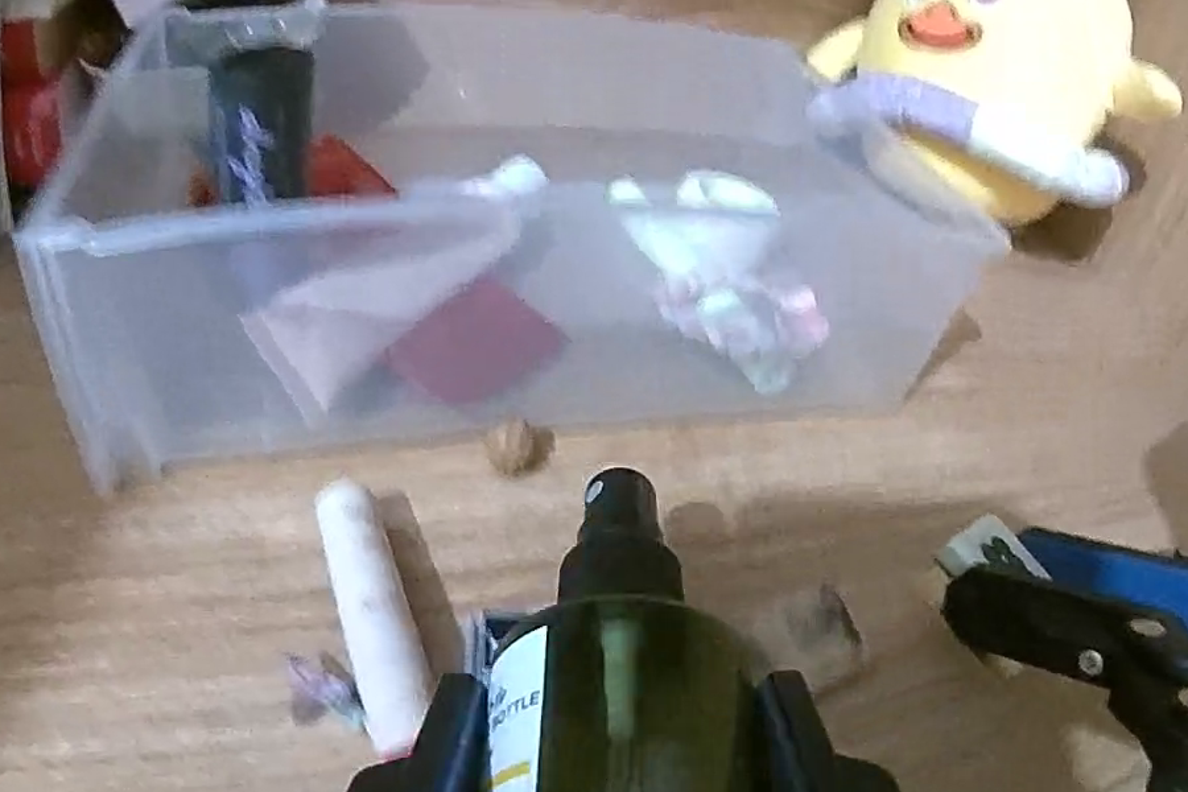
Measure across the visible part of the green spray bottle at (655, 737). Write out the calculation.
True size ≈ 3.6 cm
Opposite edges: (490, 747), (762, 732)
Size in the image = sqrt((762 - 490)^2 + (747 - 732)^2) = 272 px
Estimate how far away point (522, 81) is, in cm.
28.8
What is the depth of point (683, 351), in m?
0.218
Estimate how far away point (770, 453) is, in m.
0.242
